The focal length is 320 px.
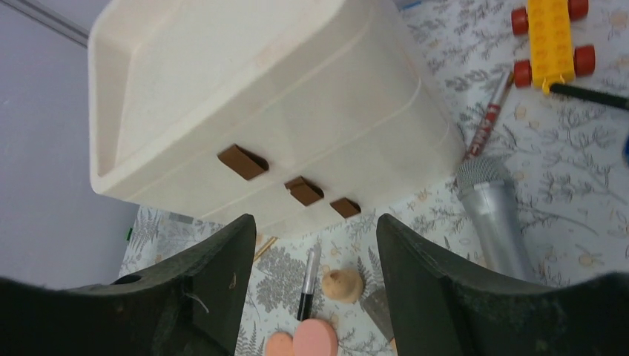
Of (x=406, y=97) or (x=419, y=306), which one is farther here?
(x=406, y=97)

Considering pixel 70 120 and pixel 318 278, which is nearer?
pixel 318 278

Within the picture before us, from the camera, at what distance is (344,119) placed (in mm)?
229

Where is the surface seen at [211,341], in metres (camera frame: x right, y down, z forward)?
(-0.029, 0.044, 0.088)

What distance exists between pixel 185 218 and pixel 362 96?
49.8cm

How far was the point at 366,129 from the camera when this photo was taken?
0.244m

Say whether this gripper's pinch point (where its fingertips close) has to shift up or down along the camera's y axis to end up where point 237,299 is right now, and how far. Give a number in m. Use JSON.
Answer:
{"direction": "down", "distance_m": 0.025}

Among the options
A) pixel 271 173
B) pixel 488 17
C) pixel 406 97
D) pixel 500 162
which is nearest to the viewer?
pixel 406 97

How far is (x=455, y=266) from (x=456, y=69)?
362mm

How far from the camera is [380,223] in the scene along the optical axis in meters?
0.144

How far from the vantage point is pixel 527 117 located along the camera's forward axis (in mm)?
322

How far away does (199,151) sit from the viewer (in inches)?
9.19

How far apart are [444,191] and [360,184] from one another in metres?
0.098

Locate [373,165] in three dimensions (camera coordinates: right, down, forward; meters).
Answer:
(0.051, -0.015, 0.295)

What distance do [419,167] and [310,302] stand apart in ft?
0.707

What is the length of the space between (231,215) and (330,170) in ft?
0.411

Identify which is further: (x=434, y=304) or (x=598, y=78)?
(x=598, y=78)

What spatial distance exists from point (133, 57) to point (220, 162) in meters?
0.194

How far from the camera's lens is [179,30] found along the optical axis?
0.956 feet

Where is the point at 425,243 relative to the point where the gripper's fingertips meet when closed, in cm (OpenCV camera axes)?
(3.6, 0.2, -4.6)

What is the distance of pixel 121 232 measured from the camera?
2.535 feet

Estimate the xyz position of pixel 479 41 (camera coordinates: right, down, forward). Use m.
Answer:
(0.192, -0.167, 0.377)

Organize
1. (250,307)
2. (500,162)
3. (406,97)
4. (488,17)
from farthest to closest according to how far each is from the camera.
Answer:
(250,307)
(488,17)
(500,162)
(406,97)

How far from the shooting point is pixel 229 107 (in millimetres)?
199

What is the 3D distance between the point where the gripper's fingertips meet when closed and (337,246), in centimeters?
26.8

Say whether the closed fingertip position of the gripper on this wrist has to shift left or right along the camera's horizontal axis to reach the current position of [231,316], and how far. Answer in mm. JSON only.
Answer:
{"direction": "left", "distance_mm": 29}

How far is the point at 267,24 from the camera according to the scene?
208mm
